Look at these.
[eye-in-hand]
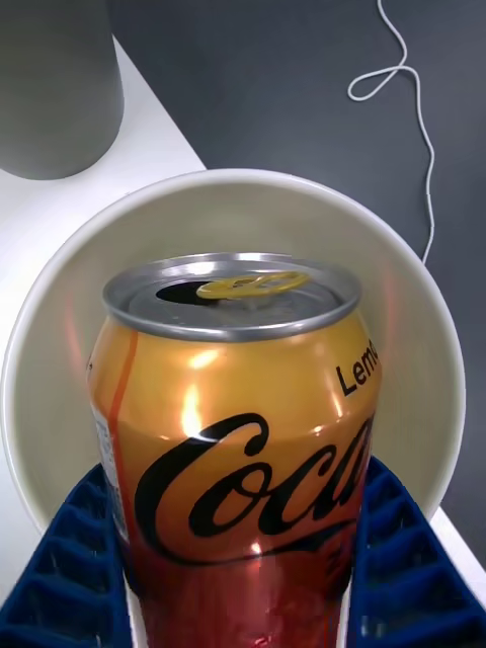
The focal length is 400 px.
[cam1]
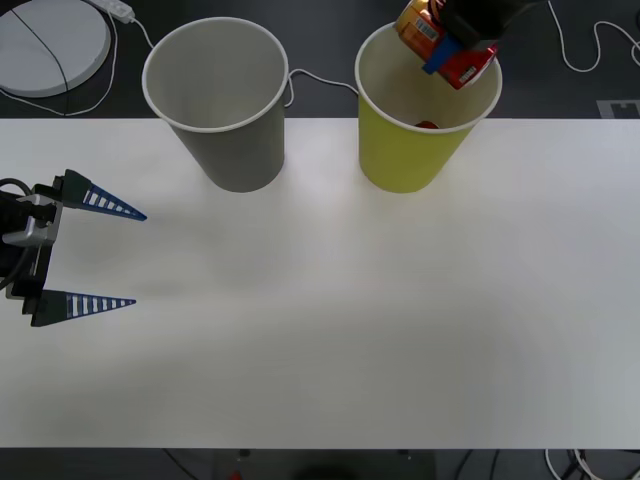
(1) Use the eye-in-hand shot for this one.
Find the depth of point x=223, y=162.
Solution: It's 46.5 centimeters away.
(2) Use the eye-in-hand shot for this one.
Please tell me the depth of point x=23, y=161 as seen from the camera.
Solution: It's 35.2 centimeters away.
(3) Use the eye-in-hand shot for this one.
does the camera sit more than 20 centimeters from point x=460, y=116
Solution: yes
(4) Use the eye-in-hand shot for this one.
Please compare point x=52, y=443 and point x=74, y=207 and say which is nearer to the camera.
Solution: Should be point x=52, y=443.
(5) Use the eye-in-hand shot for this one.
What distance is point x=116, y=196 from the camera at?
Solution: 41.3 centimeters, roughly.
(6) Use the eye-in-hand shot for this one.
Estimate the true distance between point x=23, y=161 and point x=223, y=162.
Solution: The distance is about 21.2 centimeters.
